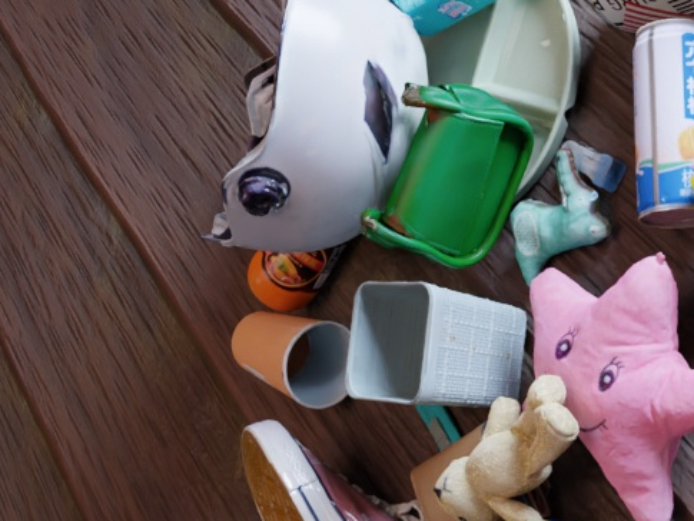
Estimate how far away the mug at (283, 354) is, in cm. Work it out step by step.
Endpoints: (230, 349), (348, 349)
Actual size ≈ 10.7 cm
Size in the image = 348 − 230 = 118 px
Focal length ≈ 1310 px
Distance from the camera = focal length × actual size ÷ size in the image = 1310 × 10.7 ÷ 118 = 118.8 cm
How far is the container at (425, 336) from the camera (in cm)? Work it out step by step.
Endpoints: (348, 342), (526, 342)
Actual size ≈ 13.6 cm
Size in the image = 526 − 348 = 178 px
Distance from the camera = focal length × actual size ÷ size in the image = 1310 × 13.6 ÷ 178 = 100.1 cm
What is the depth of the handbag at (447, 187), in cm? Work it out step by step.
Endpoints: (478, 88), (422, 256)
Actual size ≈ 13.3 cm
Size in the image = √((478 − 422)² + (256 − 88)²) = 177 px
Distance from the camera = focal length × actual size ÷ size in the image = 1310 × 13.3 ÷ 177 = 98.4 cm
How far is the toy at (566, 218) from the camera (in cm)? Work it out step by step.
Endpoints: (514, 245), (599, 194)
Actual size ≈ 7.4 cm
Size in the image = √((599 − 514)² + (245 − 194)²) = 99 px
Distance from the camera = focal length × actual size ÷ size in the image = 1310 × 7.4 ÷ 99 = 97.9 cm
